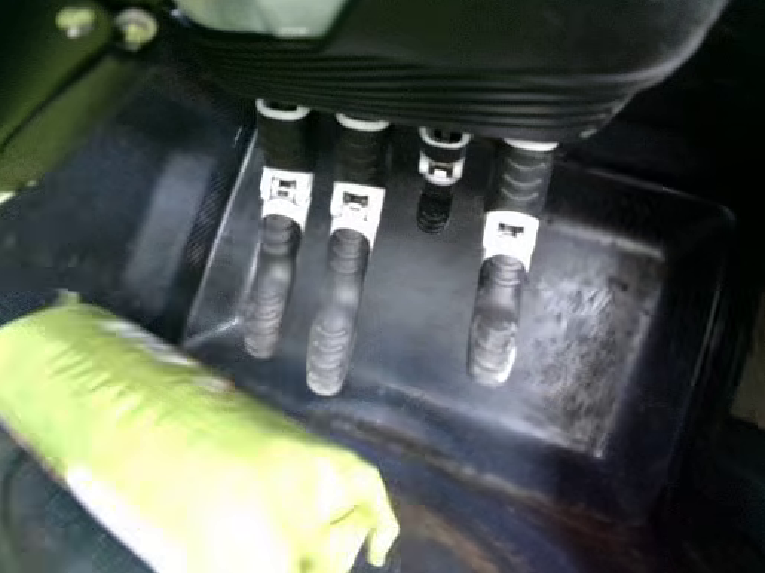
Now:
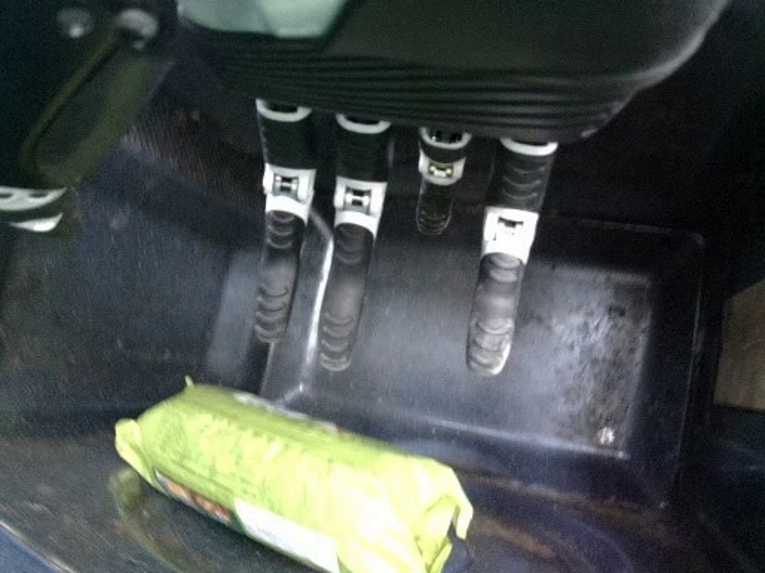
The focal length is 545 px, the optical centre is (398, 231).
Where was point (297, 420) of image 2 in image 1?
[175, 368]
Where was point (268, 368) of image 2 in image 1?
[199, 293]
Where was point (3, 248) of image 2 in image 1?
out of view
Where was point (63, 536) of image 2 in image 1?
out of view
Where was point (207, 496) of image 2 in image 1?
[45, 453]
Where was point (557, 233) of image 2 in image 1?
[560, 182]
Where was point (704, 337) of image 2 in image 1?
[722, 331]
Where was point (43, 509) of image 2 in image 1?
out of view
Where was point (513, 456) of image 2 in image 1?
[470, 437]
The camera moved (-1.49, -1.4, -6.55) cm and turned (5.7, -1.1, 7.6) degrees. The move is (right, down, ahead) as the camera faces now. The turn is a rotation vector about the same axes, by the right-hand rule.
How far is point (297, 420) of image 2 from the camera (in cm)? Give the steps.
In image 1: (175, 368)
Lens distortion: too large to triangulate
Estimated depth ≈ 20.6 cm
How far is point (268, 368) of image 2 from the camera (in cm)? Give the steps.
In image 1: (199, 293)
Lens distortion: too large to triangulate
Estimated depth ≈ 40.3 cm
